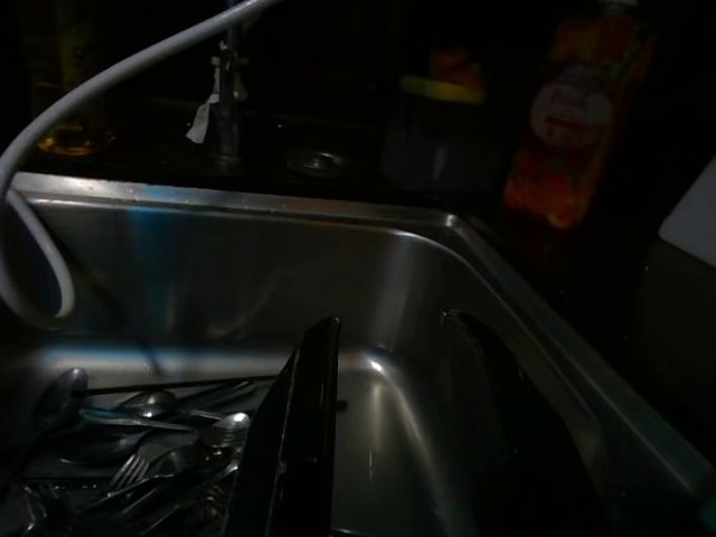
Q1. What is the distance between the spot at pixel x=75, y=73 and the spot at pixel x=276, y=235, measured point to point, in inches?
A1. 9.6 inches

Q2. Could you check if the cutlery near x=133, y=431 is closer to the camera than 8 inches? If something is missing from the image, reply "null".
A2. No

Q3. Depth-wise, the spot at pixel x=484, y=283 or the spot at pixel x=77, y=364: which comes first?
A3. The spot at pixel x=484, y=283

